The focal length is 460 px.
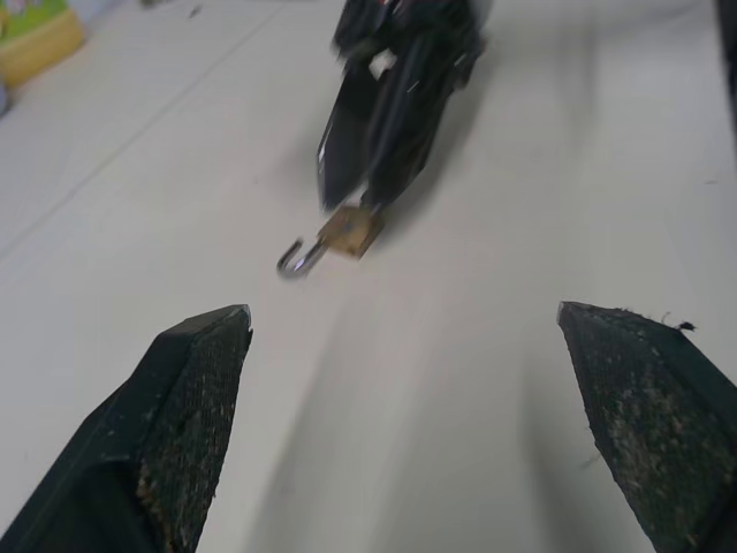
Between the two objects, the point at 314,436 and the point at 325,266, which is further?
the point at 325,266

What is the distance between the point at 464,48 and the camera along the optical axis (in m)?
0.190

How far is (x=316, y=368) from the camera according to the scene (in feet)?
0.537

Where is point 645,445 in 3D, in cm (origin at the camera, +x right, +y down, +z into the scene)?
(4.5, 2.7, 7.2)

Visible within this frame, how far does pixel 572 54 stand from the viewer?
0.825 feet

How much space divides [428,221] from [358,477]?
0.109 metres

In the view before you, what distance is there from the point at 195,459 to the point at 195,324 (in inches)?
0.99

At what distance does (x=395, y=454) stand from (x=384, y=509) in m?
0.016

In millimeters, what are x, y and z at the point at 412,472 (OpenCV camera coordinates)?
(13, 57, 131)

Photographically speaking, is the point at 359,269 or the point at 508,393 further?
the point at 359,269

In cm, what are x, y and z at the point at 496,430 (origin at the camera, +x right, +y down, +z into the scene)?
(3.8, 4.4, 13.1)

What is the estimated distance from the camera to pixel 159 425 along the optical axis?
6.1cm

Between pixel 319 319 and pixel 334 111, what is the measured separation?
9.2 cm

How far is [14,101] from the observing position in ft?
1.557

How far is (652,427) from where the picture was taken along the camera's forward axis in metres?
0.070

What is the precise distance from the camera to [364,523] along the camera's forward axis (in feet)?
0.412

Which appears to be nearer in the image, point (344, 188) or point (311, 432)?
point (311, 432)

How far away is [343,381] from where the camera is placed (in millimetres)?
157

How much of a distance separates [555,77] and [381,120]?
0.124 meters

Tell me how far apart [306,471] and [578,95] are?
217 millimetres

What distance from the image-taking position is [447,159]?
0.220 m
